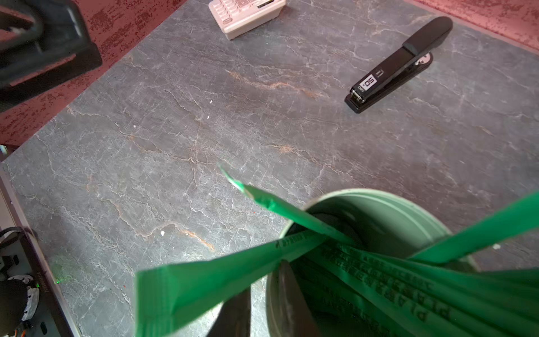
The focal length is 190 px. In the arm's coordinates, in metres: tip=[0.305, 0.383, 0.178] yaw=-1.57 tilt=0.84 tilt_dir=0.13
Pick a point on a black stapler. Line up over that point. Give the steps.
Black stapler: pixel (410, 60)
Spot straight below the gripper: (267, 273)
Error right in the image: about 0.180 m
Error up in the image: about 0.232 m
Image right, in the arm's axes = (cos(yaw), sin(yaw)) = (cos(-1.57), sin(-1.57)) = (0.001, -1.000)
Image up, in the arm's axes = (-sin(yaw), cos(yaw)) = (1.000, 0.001)
Move = error right * image right + error up * image up = 0.180 * (0.001, -1.000) + 0.232 * (1.000, 0.001) = (0.232, -0.180) m
Goal = tip + move = (0.305, 0.383) + (0.232, -0.180) = (0.537, 0.203) m
Length of the move = sqrt(0.232^2 + (-0.180)^2) = 0.294 m
Lined up to begin with (within 0.02 m)? 0.294 >= 0.02, so no
